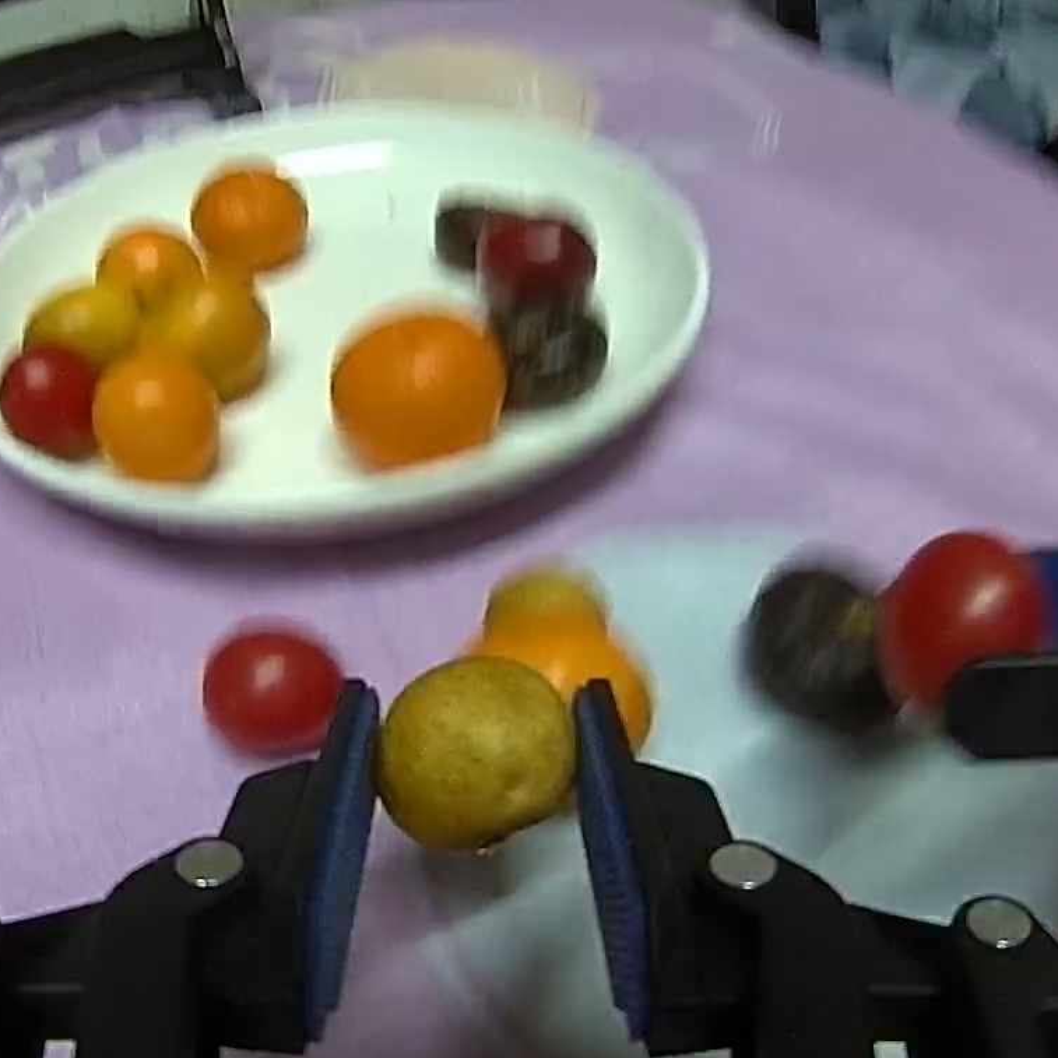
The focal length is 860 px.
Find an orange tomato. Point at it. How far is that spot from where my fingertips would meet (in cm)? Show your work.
Where the fingertips would meet: at (469, 708), depth ≈ 13.1 cm
Orange tomato: at (419, 380), depth ≈ 21.0 cm
Ahead = object depth - fingertip depth = 21.0 - 13.1 = 7.9 cm
Right of the fingertips ≈ -1.2 cm
Down from the fingertips ≈ -6.0 cm
Distance = √(ahead² + right² + down²) = √(7.9² + (-1.2)² + (-6.0)²) = 10.0 cm
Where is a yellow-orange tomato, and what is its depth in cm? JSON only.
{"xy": [249, 217], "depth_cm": 29.3}
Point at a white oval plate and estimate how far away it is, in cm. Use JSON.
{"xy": [373, 174], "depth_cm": 36.2}
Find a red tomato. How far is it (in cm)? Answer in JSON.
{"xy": [963, 601], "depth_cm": 10.8}
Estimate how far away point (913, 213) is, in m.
0.376
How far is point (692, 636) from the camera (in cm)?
20.4
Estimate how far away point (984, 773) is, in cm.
17.3
